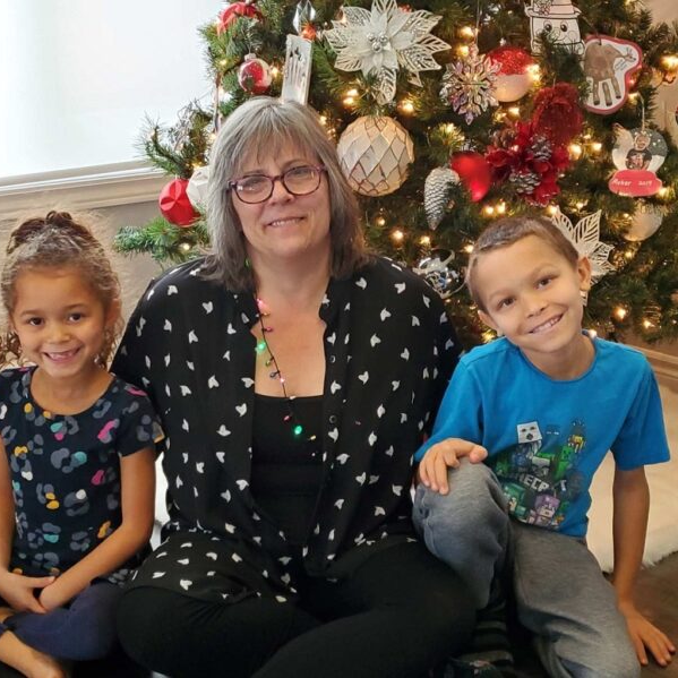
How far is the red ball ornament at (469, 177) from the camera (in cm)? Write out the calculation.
Edge pixels: (456, 152), (485, 196)
Physical size ≈ 11.3 cm
Size in pixels = sqrt((485 - 456)^2 + (196 - 152)^2) = 53 px
Focal length ≈ 940 px
Distance from the camera = focal length * physical size / size in pixels = 940 * 11.3 / 53 = 200.4 cm
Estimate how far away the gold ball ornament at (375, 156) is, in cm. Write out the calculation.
Edge pixels: (375, 115), (375, 197)
Physical size ≈ 17.0 cm
Size in pixels = 197 - 115 = 82 px
Distance from the camera = focal length * physical size / size in pixels = 940 * 17.0 / 82 = 194.9 cm
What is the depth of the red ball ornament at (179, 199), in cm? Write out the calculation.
Edge pixels: (171, 180), (188, 226)
Physical size ≈ 11.7 cm
Size in pixels = sqrt((188 - 171)^2 + (226 - 180)^2) = 49 px
Distance from the camera = focal length * physical size / size in pixels = 940 * 11.7 / 49 = 224.4 cm
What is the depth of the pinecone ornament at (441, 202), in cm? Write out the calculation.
Edge pixels: (454, 170), (429, 228)
Physical size ≈ 13.4 cm
Size in pixels = sqrt((454 - 429)^2 + (228 - 170)^2) = 63 px
Distance from the camera = focal length * physical size / size in pixels = 940 * 13.4 / 63 = 199.9 cm
